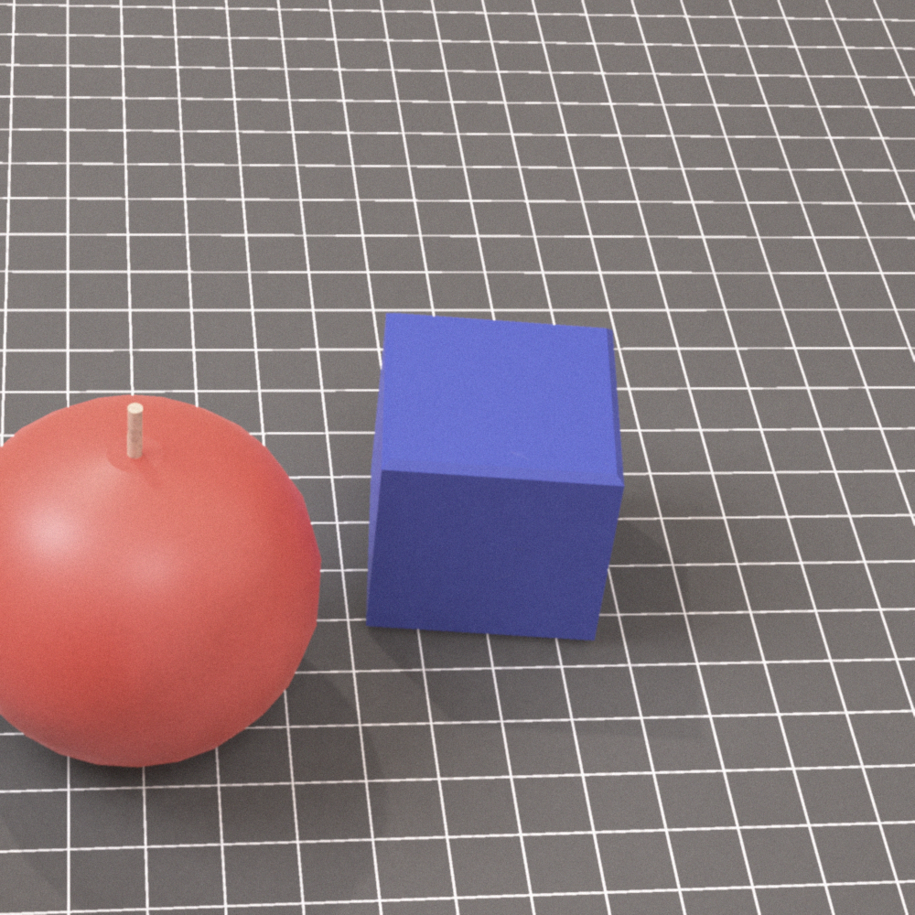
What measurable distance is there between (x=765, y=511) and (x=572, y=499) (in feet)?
0.237

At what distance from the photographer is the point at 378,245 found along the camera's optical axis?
554mm

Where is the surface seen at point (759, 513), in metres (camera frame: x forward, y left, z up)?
(0.502, -0.062, -0.011)

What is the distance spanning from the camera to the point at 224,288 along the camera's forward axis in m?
0.538

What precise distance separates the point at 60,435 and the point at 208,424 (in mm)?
25

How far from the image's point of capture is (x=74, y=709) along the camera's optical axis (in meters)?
0.406

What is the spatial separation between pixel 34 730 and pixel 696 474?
6.23 inches

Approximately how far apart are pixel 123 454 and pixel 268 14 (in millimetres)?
237

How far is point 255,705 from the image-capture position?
0.419 m

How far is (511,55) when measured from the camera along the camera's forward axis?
61.6 centimetres

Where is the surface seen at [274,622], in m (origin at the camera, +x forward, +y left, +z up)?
(0.411, 0.031, -0.028)

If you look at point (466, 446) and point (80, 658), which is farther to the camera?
point (466, 446)

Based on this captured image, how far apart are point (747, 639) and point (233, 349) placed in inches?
5.03

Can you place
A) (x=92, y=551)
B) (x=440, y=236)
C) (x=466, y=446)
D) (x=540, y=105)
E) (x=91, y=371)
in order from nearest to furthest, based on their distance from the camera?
(x=92, y=551), (x=466, y=446), (x=91, y=371), (x=440, y=236), (x=540, y=105)

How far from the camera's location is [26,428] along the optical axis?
425 millimetres

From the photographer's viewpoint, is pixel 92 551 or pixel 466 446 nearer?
pixel 92 551

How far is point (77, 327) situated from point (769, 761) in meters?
0.176

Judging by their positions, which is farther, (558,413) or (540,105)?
(540,105)

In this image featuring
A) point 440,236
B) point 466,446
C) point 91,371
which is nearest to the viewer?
point 466,446

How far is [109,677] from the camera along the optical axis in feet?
1.317

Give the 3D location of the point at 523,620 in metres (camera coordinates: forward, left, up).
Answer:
(0.466, -0.013, -0.031)

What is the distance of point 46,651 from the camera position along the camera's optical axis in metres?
0.401

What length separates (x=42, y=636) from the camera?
1.314 feet
